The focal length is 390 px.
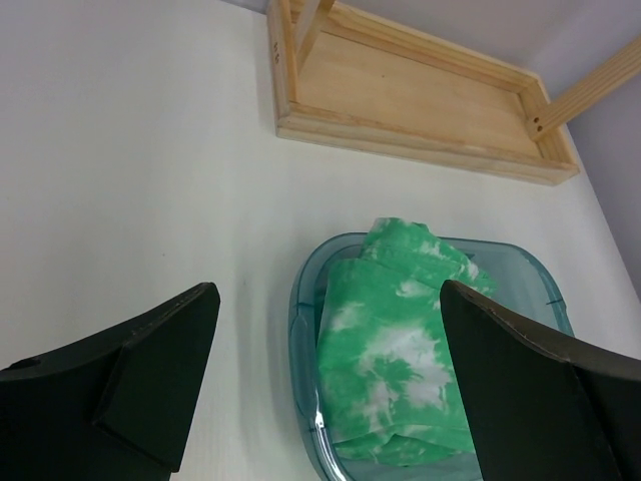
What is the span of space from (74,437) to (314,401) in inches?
10.64

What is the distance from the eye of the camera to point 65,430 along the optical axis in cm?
6.5

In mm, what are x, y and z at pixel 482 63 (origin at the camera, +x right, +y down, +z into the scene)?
(297, -336, 735)

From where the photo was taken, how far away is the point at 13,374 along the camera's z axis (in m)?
0.063

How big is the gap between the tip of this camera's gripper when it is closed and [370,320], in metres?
0.215

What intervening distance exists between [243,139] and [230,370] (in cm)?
27.4

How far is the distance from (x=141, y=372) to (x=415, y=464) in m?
0.367

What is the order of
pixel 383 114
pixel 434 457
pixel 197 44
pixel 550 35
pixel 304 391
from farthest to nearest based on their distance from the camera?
pixel 550 35, pixel 383 114, pixel 197 44, pixel 434 457, pixel 304 391

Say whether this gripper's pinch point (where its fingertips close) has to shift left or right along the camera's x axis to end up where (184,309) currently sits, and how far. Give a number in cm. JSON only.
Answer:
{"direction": "left", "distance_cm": 4.3}

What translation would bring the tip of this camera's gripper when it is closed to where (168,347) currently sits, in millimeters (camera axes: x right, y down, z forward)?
(-43, 9, -45)

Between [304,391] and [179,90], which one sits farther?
[179,90]

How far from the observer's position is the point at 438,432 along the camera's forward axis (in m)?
0.343

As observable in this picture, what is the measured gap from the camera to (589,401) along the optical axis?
0.208 ft

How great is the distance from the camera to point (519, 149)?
741 millimetres

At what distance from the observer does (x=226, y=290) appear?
405 mm

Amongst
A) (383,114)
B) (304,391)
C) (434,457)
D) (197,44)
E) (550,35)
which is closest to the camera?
(304,391)

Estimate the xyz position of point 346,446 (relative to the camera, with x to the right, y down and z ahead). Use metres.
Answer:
(0.017, 0.168, 0.317)

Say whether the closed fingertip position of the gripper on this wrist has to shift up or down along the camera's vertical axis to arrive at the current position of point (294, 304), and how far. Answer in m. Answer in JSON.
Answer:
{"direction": "down", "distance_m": 0.037}

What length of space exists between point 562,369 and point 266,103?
514 millimetres

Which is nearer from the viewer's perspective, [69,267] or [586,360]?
[586,360]

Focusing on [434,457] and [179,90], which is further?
[179,90]

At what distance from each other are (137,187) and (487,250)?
1.331 feet

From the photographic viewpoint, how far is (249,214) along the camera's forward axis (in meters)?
0.450

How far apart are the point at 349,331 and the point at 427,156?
1.160 ft

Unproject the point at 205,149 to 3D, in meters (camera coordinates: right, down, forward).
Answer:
(-0.141, -0.107, 0.458)

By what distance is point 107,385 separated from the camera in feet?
0.252

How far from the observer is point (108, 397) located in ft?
0.253
